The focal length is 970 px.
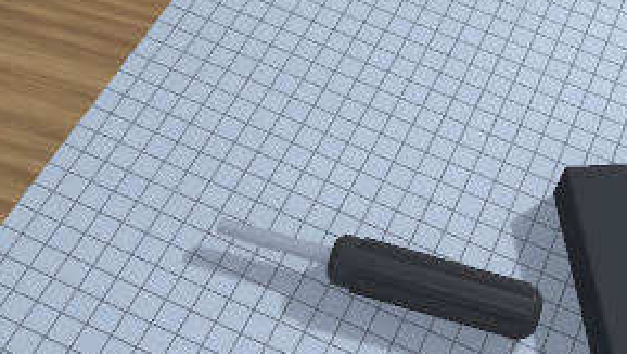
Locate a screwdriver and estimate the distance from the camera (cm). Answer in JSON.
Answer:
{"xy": [413, 281], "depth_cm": 34.8}

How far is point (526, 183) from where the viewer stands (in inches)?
15.49

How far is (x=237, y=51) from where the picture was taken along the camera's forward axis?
1.395 ft

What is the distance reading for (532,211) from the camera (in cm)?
38.7

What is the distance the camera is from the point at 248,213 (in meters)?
0.384
